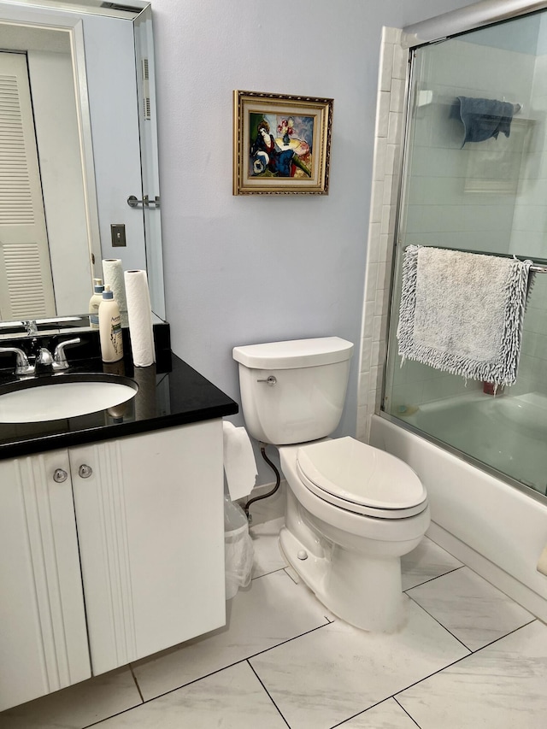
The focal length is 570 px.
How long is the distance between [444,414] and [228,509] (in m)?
0.87

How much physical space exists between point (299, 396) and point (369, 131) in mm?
984

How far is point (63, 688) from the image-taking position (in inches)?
57.6

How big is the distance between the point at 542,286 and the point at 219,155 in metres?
1.06

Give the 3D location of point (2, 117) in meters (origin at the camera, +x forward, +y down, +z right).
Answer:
(1.47, -0.64, -0.70)

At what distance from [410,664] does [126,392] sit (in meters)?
1.11

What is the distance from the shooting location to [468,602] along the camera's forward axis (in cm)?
185

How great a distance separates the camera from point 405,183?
211 cm

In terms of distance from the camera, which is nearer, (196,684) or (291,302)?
(196,684)

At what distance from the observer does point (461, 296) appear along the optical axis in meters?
1.85

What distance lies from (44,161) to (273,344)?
0.92 meters

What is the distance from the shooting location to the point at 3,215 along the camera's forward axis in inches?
60.3

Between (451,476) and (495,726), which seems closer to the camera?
(495,726)

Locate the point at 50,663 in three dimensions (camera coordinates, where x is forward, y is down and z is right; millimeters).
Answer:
(1327, 698, -520)

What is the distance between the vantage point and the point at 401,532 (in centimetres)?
158

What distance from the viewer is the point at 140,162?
1.71 meters

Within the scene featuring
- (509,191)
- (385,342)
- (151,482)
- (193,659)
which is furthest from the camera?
(385,342)

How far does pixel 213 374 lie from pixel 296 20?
3.89ft

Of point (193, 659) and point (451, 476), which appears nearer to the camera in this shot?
point (193, 659)

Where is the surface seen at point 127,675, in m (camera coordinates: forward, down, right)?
(1.56, 0.85, -0.40)

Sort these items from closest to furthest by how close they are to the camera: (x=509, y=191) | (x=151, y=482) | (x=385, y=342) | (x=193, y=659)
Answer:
(x=151, y=482), (x=193, y=659), (x=509, y=191), (x=385, y=342)

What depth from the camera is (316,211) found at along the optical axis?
2.03 meters

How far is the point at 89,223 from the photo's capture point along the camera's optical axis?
64.8 inches
